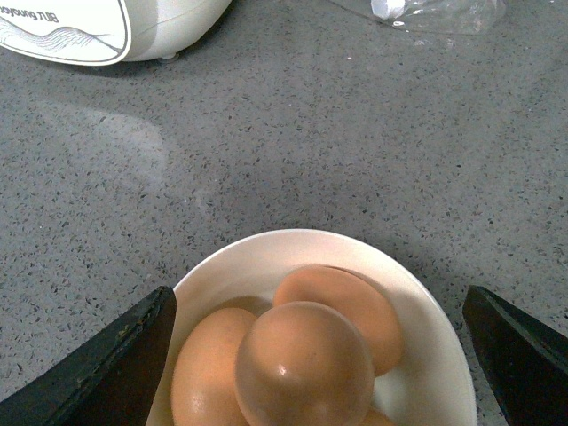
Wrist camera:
Query: Determine whether the gripper is lined up with the white bowl at (429, 390) to a tolerance of 3 centimeters.
Result: Nope
Query: Exercise: find the lateral displacement from the fingertips to the egg at (304, 361). Use a full sentence.
Result: The arm's lateral step to align the jaws with the egg at (304, 361) is 0.3 centimeters to the left.
